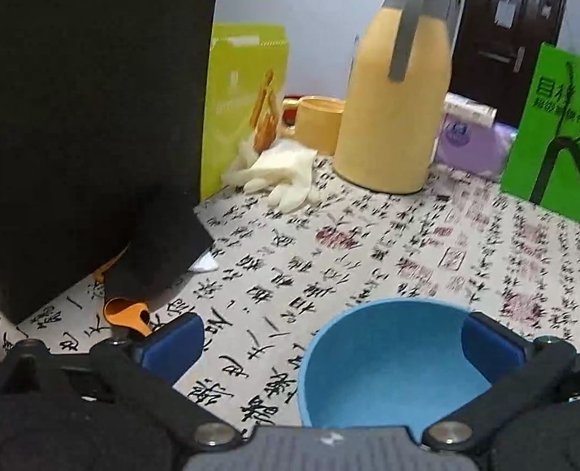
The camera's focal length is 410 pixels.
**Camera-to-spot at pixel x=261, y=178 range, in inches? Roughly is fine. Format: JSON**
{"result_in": 20}

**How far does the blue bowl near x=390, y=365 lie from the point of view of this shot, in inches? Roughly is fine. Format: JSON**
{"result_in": 10}

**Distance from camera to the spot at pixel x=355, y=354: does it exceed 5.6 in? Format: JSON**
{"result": true}

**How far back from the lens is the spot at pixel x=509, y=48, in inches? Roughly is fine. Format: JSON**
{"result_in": 154}

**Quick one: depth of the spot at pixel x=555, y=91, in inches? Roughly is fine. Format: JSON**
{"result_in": 21}

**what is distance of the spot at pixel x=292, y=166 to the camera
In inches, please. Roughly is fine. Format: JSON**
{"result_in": 20}

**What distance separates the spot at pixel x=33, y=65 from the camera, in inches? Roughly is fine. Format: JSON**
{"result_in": 8}

